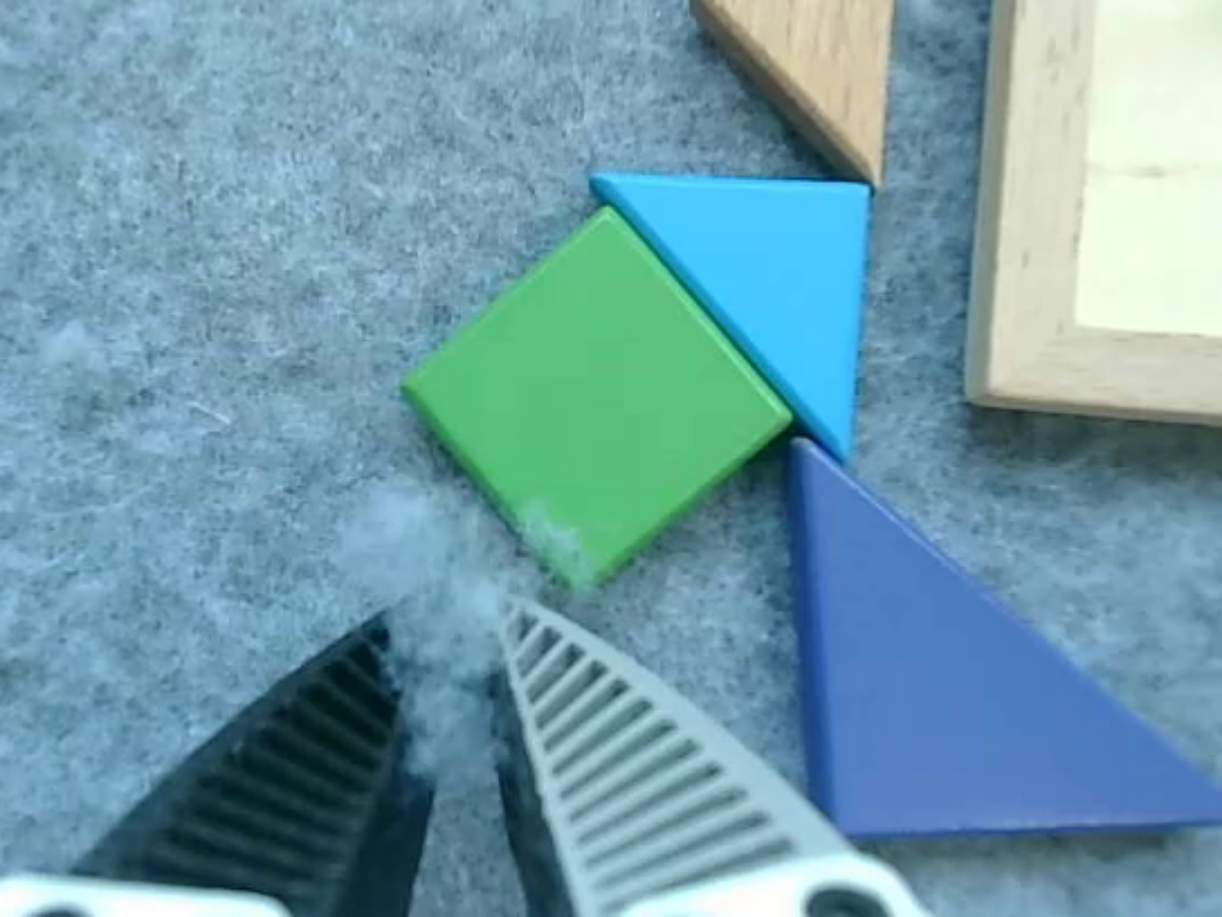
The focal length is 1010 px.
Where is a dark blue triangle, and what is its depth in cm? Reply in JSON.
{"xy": [931, 688], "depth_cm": 11.5}
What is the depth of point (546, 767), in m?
0.095
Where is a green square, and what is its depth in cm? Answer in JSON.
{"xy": [589, 389], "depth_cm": 12.1}
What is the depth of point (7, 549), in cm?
13.6
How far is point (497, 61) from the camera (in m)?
0.134
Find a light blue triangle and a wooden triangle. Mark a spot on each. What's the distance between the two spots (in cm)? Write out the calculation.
Light blue triangle: at (769, 282), depth ≈ 12.1 cm
Wooden triangle: at (823, 12), depth ≈ 12.1 cm
Difference across the image ≈ 3.3 cm
Depth difference = 12.1 - 12.1 = 0.0 cm
Total distance = √(difference across the image² + depth difference²) = √(3.3² + 0.0²) = 3.3 cm
